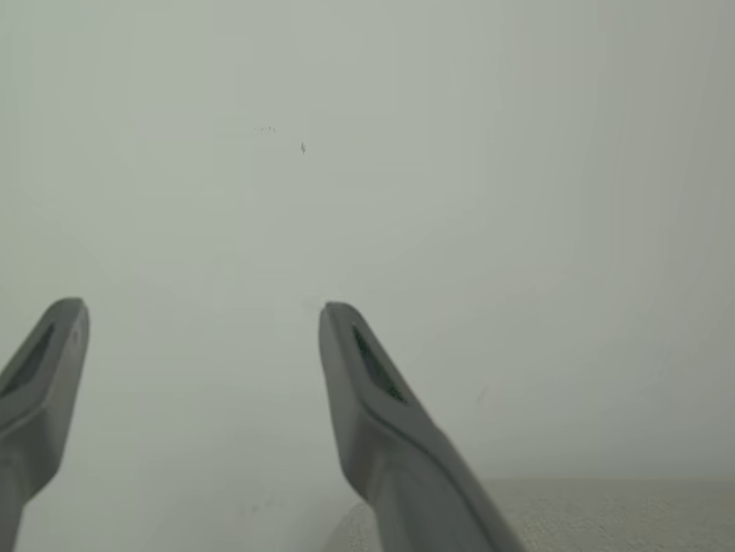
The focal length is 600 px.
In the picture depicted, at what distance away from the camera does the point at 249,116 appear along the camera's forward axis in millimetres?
536

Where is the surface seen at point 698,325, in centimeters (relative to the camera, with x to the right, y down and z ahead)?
(30.5, 4.7, 64.6)

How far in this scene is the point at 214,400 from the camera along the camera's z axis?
597mm

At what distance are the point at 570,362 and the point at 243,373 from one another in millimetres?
321

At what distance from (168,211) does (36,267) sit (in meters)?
0.150

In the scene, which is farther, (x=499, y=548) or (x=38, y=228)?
(x=38, y=228)

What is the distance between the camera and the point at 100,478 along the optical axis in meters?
0.600

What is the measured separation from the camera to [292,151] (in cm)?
55.0

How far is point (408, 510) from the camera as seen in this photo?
0.074 metres

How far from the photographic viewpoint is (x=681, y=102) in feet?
1.938

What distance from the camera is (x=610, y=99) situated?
582 millimetres

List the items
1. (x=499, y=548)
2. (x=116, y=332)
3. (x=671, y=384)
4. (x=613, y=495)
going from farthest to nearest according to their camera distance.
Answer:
(x=671, y=384) → (x=116, y=332) → (x=613, y=495) → (x=499, y=548)

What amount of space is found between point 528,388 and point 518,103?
275 millimetres

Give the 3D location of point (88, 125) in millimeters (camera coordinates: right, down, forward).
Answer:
(-260, -145, 514)

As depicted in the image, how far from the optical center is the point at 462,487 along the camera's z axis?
0.076 m

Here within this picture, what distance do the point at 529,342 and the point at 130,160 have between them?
42.5cm

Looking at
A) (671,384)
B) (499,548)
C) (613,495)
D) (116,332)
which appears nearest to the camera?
(499,548)

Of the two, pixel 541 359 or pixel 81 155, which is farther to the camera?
pixel 541 359

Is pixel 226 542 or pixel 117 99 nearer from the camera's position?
pixel 117 99

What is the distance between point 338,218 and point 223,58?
0.594ft

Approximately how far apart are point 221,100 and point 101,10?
13.6 cm

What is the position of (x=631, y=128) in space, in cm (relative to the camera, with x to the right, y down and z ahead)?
(22.6, -13.0, 59.1)

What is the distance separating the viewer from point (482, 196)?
23.07 inches
